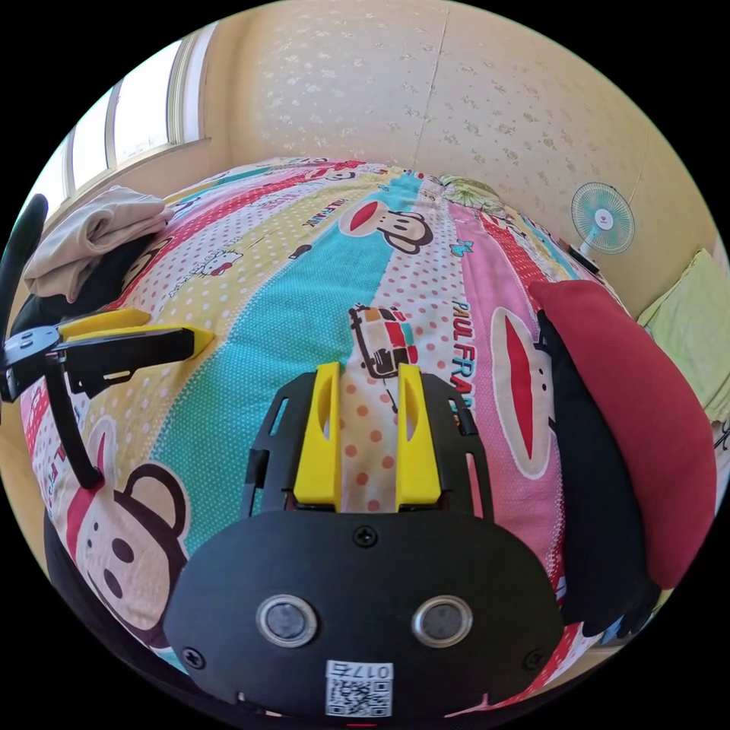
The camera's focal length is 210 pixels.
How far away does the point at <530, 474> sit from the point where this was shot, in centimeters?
~14.2 cm
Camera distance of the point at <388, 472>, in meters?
~0.144 m
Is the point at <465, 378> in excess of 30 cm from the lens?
no
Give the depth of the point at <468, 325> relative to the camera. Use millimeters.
~236 mm
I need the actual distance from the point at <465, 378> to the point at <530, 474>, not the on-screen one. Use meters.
~0.111 m
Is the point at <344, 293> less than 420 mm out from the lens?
yes
